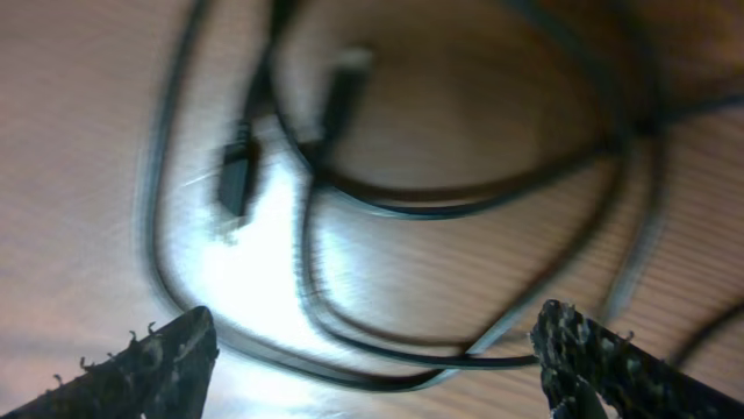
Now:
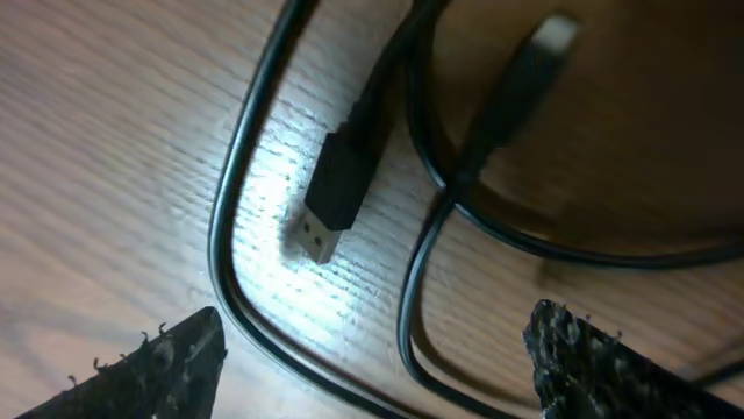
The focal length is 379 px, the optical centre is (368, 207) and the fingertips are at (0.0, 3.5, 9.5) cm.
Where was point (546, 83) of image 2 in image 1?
[353, 91]
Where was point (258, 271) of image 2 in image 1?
[191, 266]
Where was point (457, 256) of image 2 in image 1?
[335, 225]
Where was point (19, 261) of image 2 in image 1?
out of view
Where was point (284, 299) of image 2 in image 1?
[214, 285]
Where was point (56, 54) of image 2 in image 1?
out of view
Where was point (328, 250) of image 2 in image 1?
[235, 233]
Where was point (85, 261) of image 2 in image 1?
[40, 282]
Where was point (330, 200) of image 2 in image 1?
[233, 194]
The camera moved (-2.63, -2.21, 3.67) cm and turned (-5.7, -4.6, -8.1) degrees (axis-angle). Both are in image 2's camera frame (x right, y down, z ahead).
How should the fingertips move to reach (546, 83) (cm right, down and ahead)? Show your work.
Match in image 1: (353, 91)
Lens distortion: small
Without the rotation = (353, 91) rotated by (5.7, 4.6, 8.1) degrees = (403, 49)
Shift in x = 403 - 546 = -143 px
Pixels from centre = 403 - 368 = 35 px
Depth = (focal length * move right - pixels from centre * move ahead) / shift = (379 * (-2.63) - 35 * 3.67) / (-143) = (-996.77 - 128.45) / (-143) = -1125.22 / (-143) = 7.9 cm
Right of the camera = (x - centre x) * depth / focal length = (546 - 368) * 7.9 / 379 = 3.7 cm
Down from the camera = (y - centre y) * depth / focal length = (83 - 207) * 7.9 / 379 = -2.6 cm
Offset = (right, down, depth) - fingertips = (3.7, -2.6, 7.9) - (0.0, 3.5, 9.5) = (3.7, -6.1, -1.6) cm
Would the fingertips close on that exact spot? no
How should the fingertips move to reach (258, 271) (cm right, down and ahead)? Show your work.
Match in image 1: (191, 266)
Lens distortion: small
Without the rotation = (191, 266) rotated by (5.7, 4.6, 8.1) degrees = (224, 204)
Shift in y = 204 - 271 = -67 px
Pixels from centre = 204 - 207 = -3 px
Depth = (focal length * move down - pixels from centre * move ahead) / shift = (379 * (-2.21) - (-3) * 3.67) / (-67) = (-837.59 - (-11.01)) / (-67) = -826.58 / (-67) = 12.3 cm
Right of the camera = (x - centre x) * depth / focal length = (258 - 368) * 12.3 / 379 = -3.6 cm
Down from the camera = (y - centre y) * depth / focal length = (271 - 207) * 12.3 / 379 = 2.1 cm
Offset = (right, down, depth) - fingertips = (-3.6, 2.1, 12.3) - (0.0, 3.5, 9.5) = (-3.6, -1.4, 2.8) cm
Would the fingertips close on that exact spot? no
